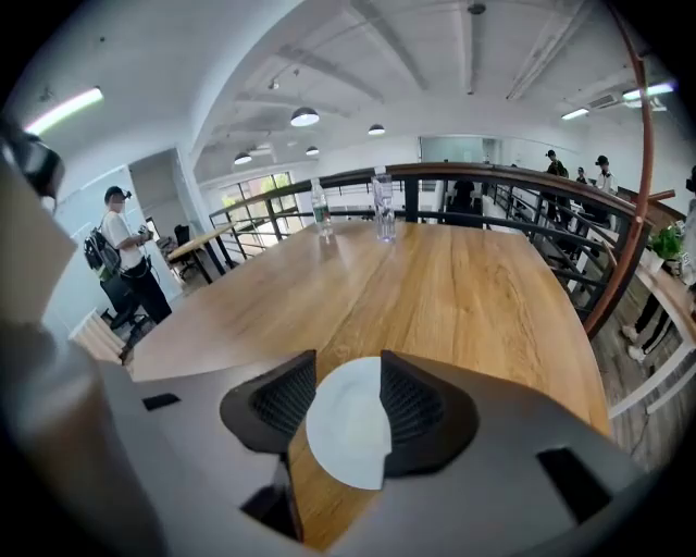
the bottle near [322, 207] distance from viewpoint: 59.5 cm
the dark railing near [491, 175] range from camera: 45.8 cm
pixel [462, 269] z distance from camera: 33.5 cm
depth reading for pixel [328, 158]: 555.9 cm
measured depth of pixel [467, 281]: 30.0 cm
viewer distance to pixel [252, 361]: 23.5 cm
pixel [452, 298] camera distance: 27.3 cm
